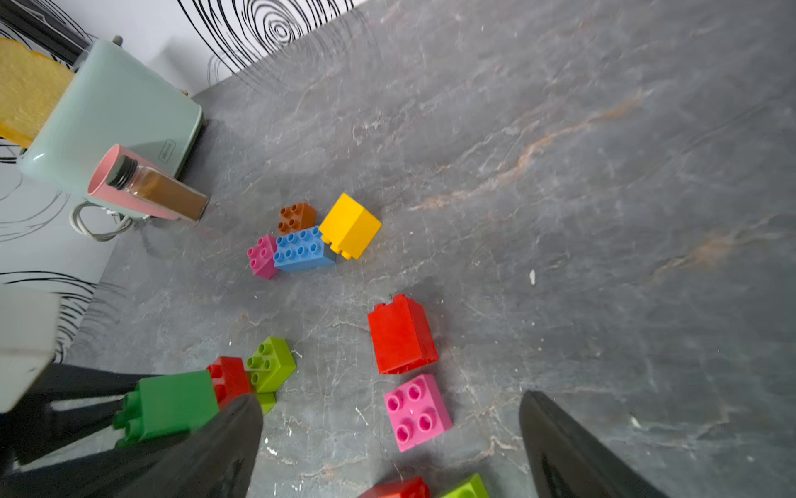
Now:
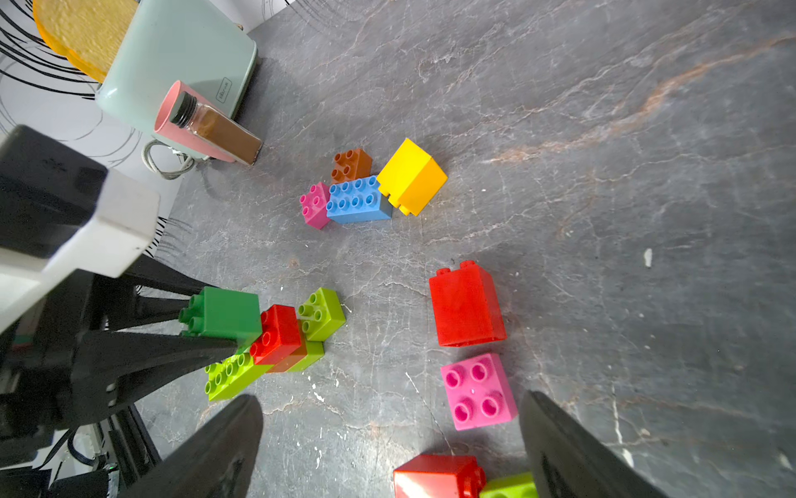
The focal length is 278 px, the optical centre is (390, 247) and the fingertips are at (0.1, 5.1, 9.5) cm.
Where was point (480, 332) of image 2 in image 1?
[414, 356]
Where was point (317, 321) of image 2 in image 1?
[267, 371]
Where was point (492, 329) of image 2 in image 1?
[423, 352]
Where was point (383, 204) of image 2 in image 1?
[326, 251]
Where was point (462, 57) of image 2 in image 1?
[386, 124]
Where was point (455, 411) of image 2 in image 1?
[397, 433]
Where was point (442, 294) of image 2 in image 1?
[379, 327]
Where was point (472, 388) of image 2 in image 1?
[410, 409]
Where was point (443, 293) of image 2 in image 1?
[380, 325]
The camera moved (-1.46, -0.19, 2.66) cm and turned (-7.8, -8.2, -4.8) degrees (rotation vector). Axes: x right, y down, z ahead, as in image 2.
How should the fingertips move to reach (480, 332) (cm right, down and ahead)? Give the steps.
In image 1: (414, 356)
Lens distortion: small
With the camera's turn undone = (414, 356) rotated by (7.8, 8.2, 4.8) degrees = (445, 319)
Parallax in x = 445 - 480 = -35 px
Pixels from centre = 445 - 390 = 55 px
Depth = (focal length * move right - pixels from centre * move ahead) / parallax = (278 * (-1.46) - 55 * 2.66) / (-35) = (-405.88 - 146.3) / (-35) = -552.18 / (-35) = 15.8 cm
Right of the camera ~ 5.1 cm
Down from the camera ~ 4.5 cm
Offset = (right, down, depth) - fingertips = (5.1, 4.5, 15.8) - (0.1, 5.1, 9.5) = (5.0, -0.6, 6.3) cm
Is that point where the fingertips would close? no
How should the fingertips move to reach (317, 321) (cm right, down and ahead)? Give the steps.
In image 1: (267, 371)
Lens distortion: small
With the camera's turn undone = (267, 371) rotated by (7.8, 8.2, 4.8) degrees = (309, 315)
Parallax in x = 309 - 317 = -8 px, too small to triangulate
Depth ~ 23.6 cm
Right of the camera ~ -6.1 cm
Down from the camera ~ 5.8 cm
Offset = (right, down, depth) - fingertips = (-6.1, 5.8, 23.6) - (0.1, 5.1, 9.5) = (-6.2, 0.7, 14.1) cm
Is that point where the fingertips would close? no
